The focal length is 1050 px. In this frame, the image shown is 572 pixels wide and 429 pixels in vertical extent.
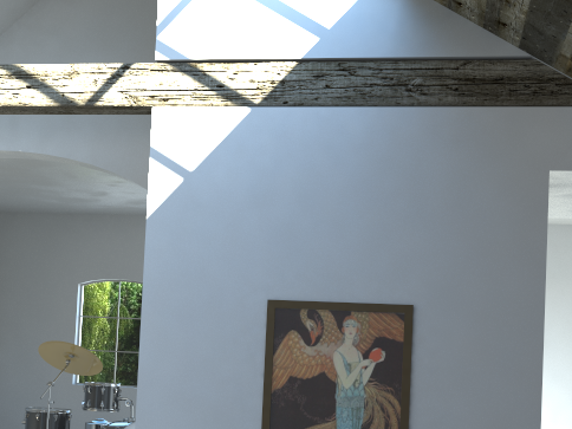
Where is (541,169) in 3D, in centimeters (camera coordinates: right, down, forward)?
(125, -21, 527)

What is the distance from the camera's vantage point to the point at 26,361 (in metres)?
12.2

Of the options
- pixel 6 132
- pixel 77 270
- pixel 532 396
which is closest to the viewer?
pixel 532 396

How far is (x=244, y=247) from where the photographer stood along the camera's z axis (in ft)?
17.8

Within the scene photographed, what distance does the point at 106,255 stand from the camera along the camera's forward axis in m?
12.2

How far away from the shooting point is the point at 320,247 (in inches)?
211

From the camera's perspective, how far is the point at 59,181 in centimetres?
1014

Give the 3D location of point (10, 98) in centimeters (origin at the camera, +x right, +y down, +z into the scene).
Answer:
(-152, -63, 575)

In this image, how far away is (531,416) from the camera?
16.7 ft

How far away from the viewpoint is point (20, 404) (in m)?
12.1

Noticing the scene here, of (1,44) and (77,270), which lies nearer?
(1,44)

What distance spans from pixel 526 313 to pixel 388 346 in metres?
0.69

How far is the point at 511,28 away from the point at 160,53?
5.92 feet

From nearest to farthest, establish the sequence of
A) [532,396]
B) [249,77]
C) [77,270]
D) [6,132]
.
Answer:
[532,396] → [249,77] → [6,132] → [77,270]

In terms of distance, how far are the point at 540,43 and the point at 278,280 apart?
5.58 ft

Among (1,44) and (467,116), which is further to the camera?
(1,44)

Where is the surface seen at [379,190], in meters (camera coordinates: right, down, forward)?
(0.47, -0.12, 5.37)

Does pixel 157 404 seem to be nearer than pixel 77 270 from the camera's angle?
Yes

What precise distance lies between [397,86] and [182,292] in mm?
1522

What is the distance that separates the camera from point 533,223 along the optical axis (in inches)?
206

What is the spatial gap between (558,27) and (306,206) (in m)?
1.47

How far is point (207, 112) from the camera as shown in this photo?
18.2 ft

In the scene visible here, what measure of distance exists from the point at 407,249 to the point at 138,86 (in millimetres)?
1674
